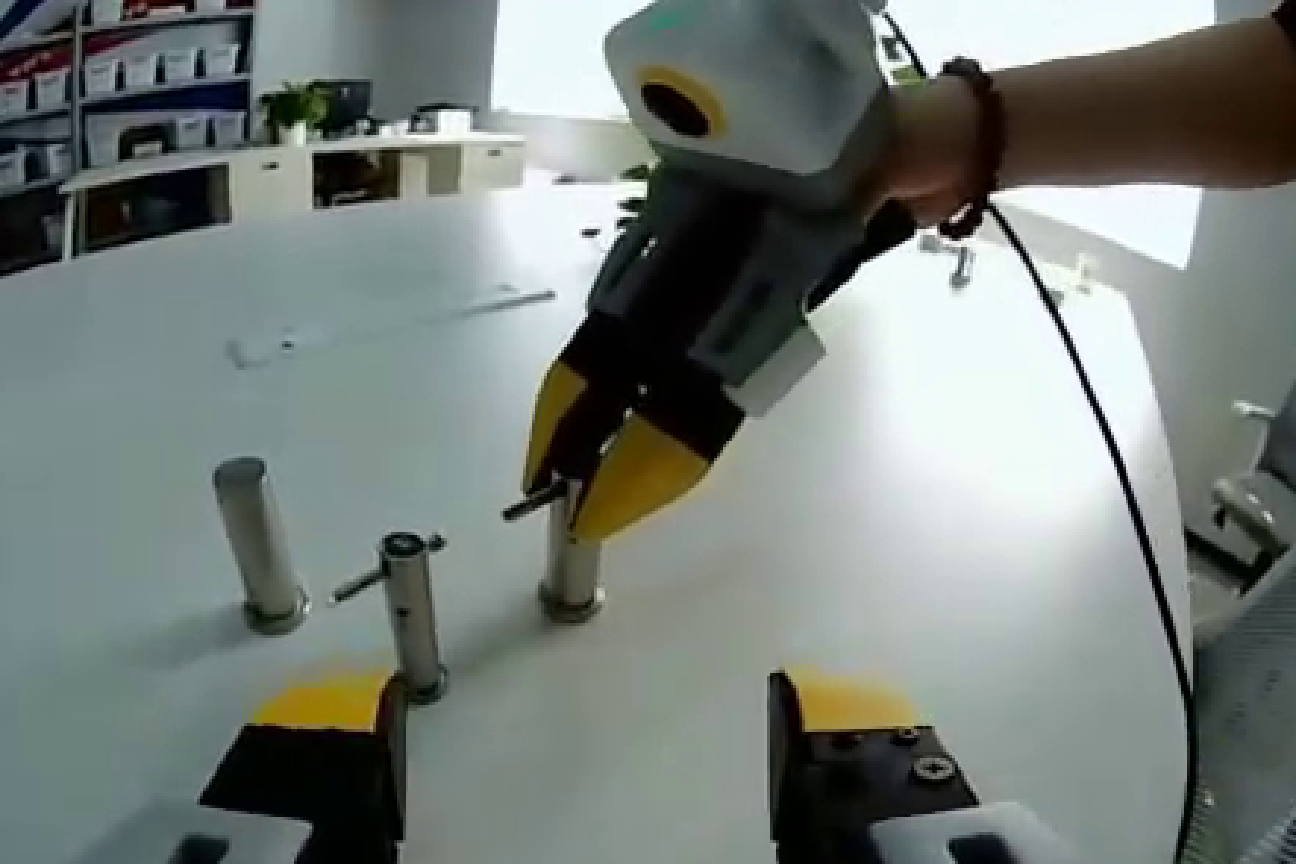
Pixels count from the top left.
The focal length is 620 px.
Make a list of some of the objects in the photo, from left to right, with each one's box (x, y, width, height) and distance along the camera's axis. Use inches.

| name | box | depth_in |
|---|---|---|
| white storage box | [162, 47, 35, 38] | 140.4 |
| white storage box | [176, 115, 33, 38] | 152.4 |
| silver metal cylinder | [212, 456, 97, 179] | 7.8 |
| green potted plant | [259, 82, 70, 62] | 109.3 |
| black monitor | [317, 79, 56, 56] | 128.9 |
| silver metal cylinder | [379, 532, 68, 170] | 6.3 |
| silver metal cylinder | [538, 485, 67, 138] | 8.7 |

